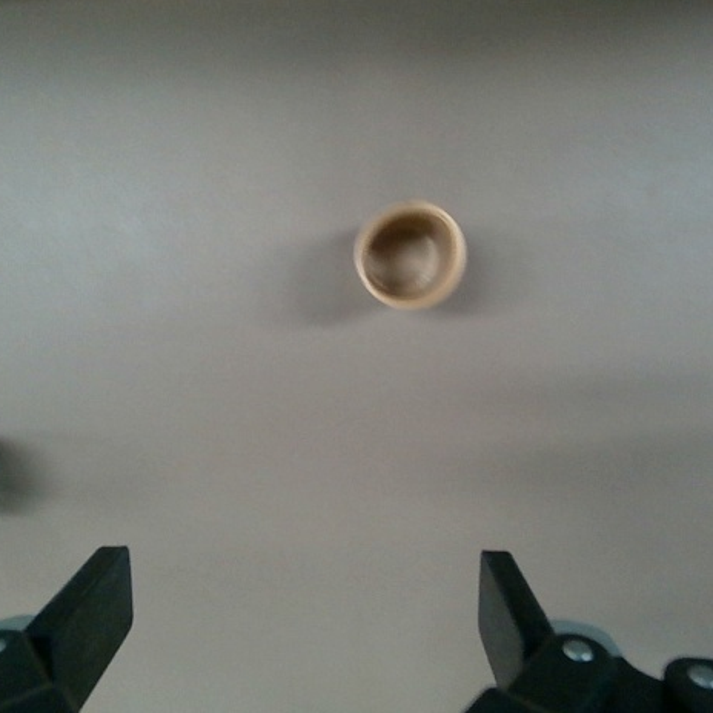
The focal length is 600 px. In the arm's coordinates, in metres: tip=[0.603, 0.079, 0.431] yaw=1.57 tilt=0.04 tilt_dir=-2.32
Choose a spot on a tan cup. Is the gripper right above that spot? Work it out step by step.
Tan cup: at (411, 252)
Going straight down, the gripper lands at: (348, 367)
Offset right in the image ≈ 0.061 m
Offset up in the image ≈ 0.112 m
Image right, in the arm's axes = (cos(yaw), sin(yaw)) = (cos(1.57), sin(1.57)) = (0.001, 1.000)
Image up, in the arm's axes = (-sin(yaw), cos(yaw)) = (-1.000, 0.001)
Move = offset right × image right + offset up × image up = 0.061 × (0.001, 1.000) + 0.112 × (-1.000, 0.001) = (-0.112, 0.061) m
Goal = tip + move = (0.603, 0.079) + (-0.112, 0.061) = (0.491, 0.140) m
Length of the move = √((-0.112)² + 0.061²) = 0.128 m
Lined up (within 0.02 m)? 0.128 ≥ 0.02, so no
